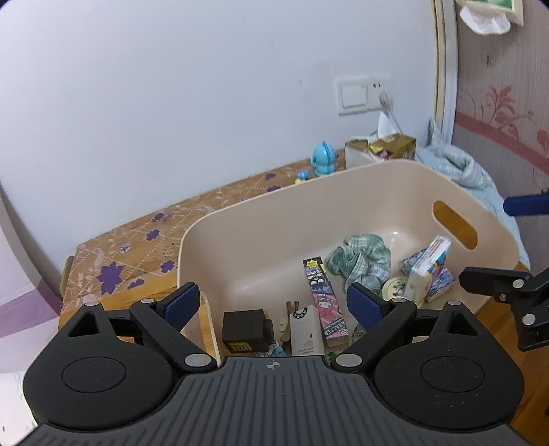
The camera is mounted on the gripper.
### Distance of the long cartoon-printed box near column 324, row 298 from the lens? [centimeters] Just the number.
26.9

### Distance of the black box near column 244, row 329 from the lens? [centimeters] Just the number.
22.3

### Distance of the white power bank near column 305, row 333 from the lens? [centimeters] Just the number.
23.9

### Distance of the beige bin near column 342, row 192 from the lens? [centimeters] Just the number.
29.9

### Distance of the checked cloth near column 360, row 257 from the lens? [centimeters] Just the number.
27.9

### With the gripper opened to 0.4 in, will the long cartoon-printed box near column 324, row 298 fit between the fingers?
No.

